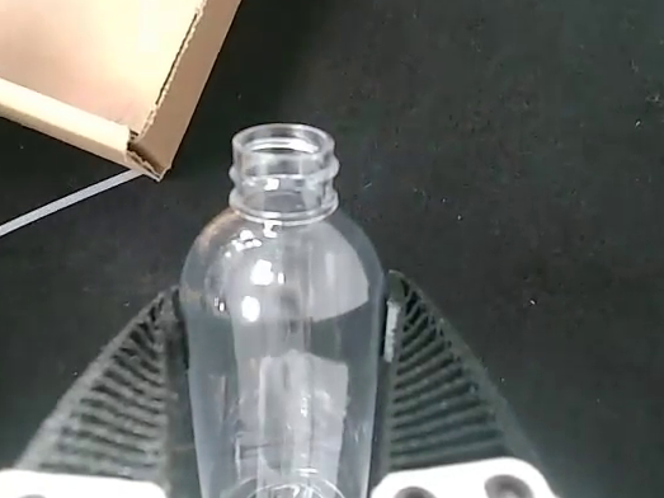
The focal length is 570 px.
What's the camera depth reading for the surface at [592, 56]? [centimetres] 21.1 centimetres or so.
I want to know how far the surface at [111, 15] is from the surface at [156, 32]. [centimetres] Just about 1.7 centimetres.
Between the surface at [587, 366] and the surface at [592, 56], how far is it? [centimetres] Just about 11.1 centimetres.
